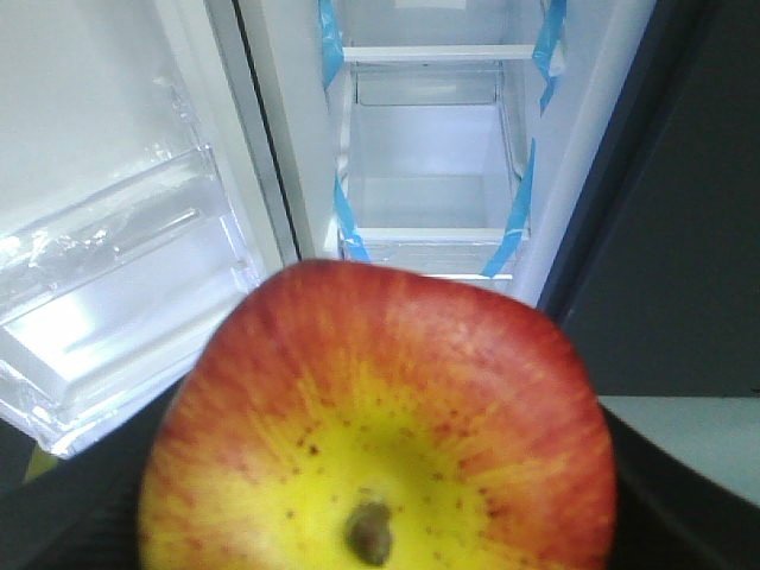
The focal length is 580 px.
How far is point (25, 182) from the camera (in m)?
0.478
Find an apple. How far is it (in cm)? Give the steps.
Pixel: (381, 415)
Endpoints: (166, 414), (601, 414)
Span in pixels = 601 − 166 = 435 px
Real span ≈ 6.1 cm
Distance from the camera = focal length × real span / span in pixels = 580 × 6.1 / 435 = 8.1 cm
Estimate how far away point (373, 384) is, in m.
0.079
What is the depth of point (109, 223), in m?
0.491
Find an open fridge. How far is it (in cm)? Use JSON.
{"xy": [428, 143], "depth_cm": 122.3}
